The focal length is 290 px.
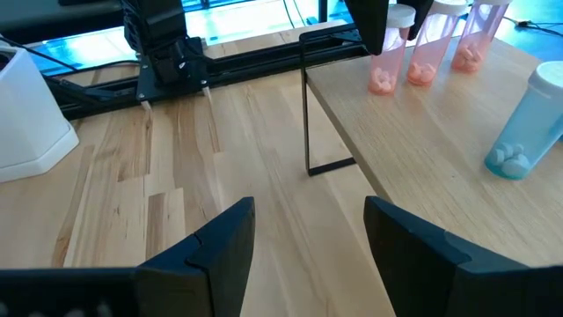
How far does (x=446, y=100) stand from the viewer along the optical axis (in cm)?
22.2

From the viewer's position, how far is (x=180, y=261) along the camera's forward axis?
0.060 meters

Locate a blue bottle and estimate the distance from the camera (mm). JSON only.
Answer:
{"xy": [528, 123], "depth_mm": 143}

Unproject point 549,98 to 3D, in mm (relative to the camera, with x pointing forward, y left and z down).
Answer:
(129, -119, -27)

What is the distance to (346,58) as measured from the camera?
0.573m

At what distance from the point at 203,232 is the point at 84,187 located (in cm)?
39.7

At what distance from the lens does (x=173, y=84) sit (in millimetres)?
499

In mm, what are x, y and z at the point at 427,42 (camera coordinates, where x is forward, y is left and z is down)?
(215, -106, -88)

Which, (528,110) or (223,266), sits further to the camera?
(528,110)

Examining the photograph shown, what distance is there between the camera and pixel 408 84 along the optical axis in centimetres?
23.8

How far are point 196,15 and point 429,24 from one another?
3466 mm

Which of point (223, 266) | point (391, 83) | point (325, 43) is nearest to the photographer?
point (223, 266)

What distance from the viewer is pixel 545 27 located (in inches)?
92.35

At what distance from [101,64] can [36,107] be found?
28.8 cm

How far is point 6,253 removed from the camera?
0.321 m

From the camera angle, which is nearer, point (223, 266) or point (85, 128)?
point (223, 266)

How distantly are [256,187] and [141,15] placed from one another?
0.297 meters

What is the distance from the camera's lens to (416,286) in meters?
0.072
